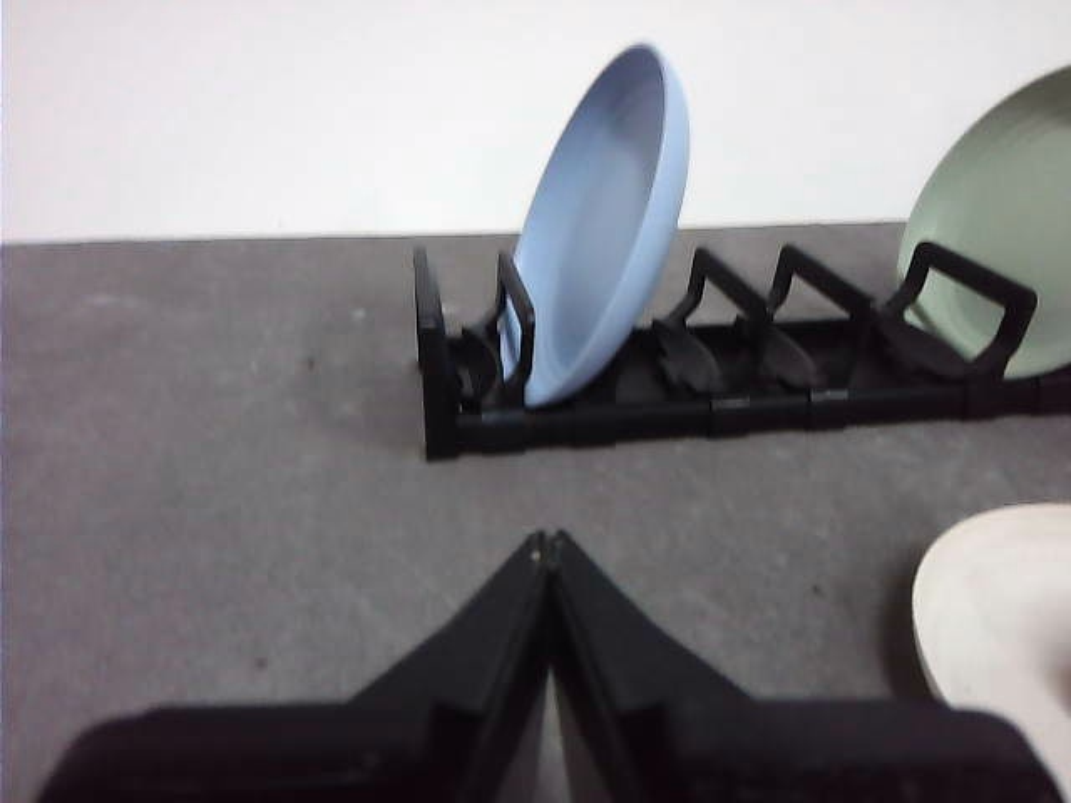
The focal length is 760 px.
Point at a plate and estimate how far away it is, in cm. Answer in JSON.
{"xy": [599, 225], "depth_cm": 43.2}
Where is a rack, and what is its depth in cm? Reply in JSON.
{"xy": [760, 372], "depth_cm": 44.8}
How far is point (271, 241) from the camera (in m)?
0.673
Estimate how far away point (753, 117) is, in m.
0.743
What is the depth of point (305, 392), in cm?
44.2
